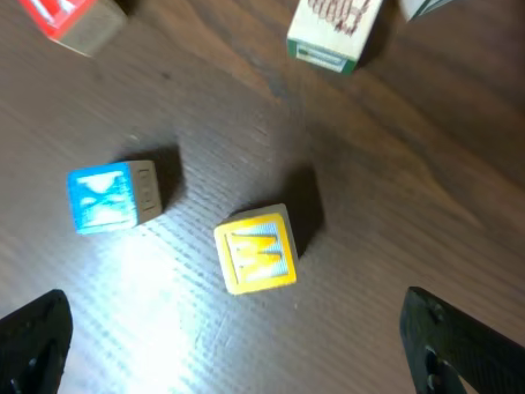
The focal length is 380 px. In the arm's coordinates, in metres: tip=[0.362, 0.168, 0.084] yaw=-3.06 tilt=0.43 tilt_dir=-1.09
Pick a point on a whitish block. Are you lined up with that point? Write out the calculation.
Whitish block: pixel (340, 1)
Going straight down, the gripper lands at: (255, 262)
Error right in the image: about 0.033 m
Error up in the image: about 0.103 m
Image right, in the arm's axes = (cos(yaw), sin(yaw)) = (cos(-3.06), sin(-3.06)) = (-0.997, -0.082)
Image up, in the arm's axes = (-sin(yaw), cos(yaw)) = (0.082, -0.997)
Move = error right * image right + error up * image up = 0.033 * (-0.997, -0.082) + 0.103 * (0.082, -0.997) = (-0.024, -0.105) m
New position = tip + move = (0.362, 0.168) + (-0.024, -0.105) = (0.338, 0.063) m
Length of the move = sqrt((-0.024)^2 + (-0.105)^2) = 0.108 m
Lined up (within 0.02 m)? 0.108 >= 0.02, so no
